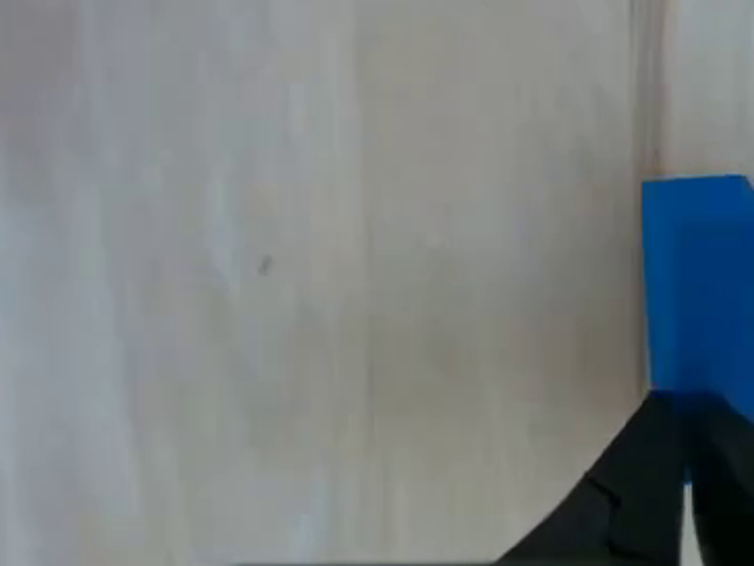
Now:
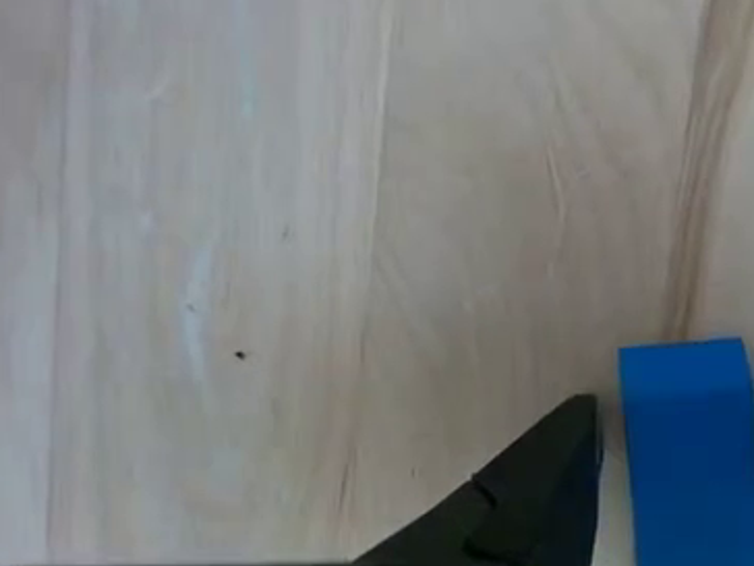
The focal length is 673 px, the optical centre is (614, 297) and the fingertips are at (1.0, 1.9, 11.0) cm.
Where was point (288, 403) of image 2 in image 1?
[313, 306]
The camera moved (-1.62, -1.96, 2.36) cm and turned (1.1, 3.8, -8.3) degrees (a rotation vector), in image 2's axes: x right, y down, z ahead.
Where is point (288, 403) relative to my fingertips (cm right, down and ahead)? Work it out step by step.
Match in image 1: (313, 306)
Lens distortion: small
Without the rotation = (313, 306) rotated by (-1.1, -3.8, 8.3) degrees = (259, 271)
Shift in y = 271 - 403 = -132 px
Pixels from centre = 271 - 297 = -26 px
Depth = (focal length × move down - pixels from centre × move ahead) / shift = (673 × (-1.96) - (-26) × 2.36) / (-132) = (-1319.08 - (-61.36)) / (-132) = -1257.72 / (-132) = 9.5 cm
Right of the camera = (x - centre x) × depth / focal length = (288 - 614) × 9.5 / 673 = -4.6 cm
Down from the camera = (y - centre y) × depth / focal length = (403 - 297) × 9.5 / 673 = 1.5 cm
Offset = (right, down, depth) - fingertips = (-4.6, 1.5, 9.5) - (1.0, 1.9, 11.0) = (-5.6, -0.4, -1.5) cm
If I closed now, would that point be between the fingertips? no
